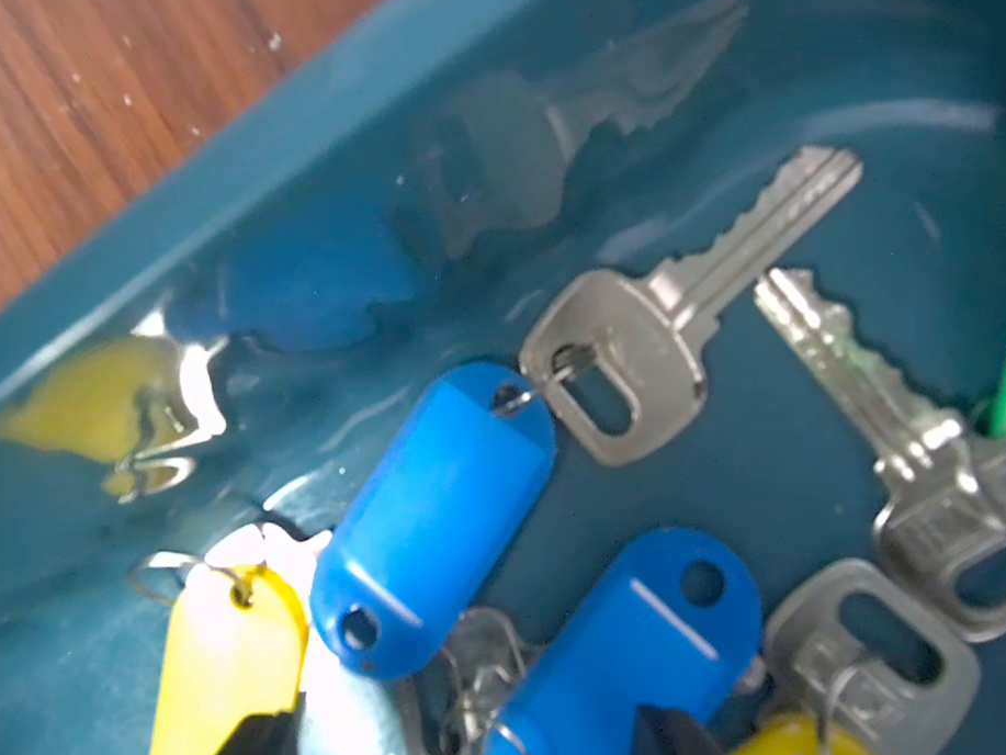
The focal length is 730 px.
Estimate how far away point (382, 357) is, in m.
0.106
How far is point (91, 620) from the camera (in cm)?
12.0
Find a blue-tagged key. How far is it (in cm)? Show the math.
Location: (453, 486)
Edges: (369, 479), (495, 561)
Apparent size = sqrt((495 - 369)^2 + (561 - 479)^2) = 150 px
Actual size ≈ 2.1 cm
Depth = focal length * actual size / apparent size = 730 * 2.1 / 150 = 10.2 cm
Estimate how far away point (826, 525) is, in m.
0.106
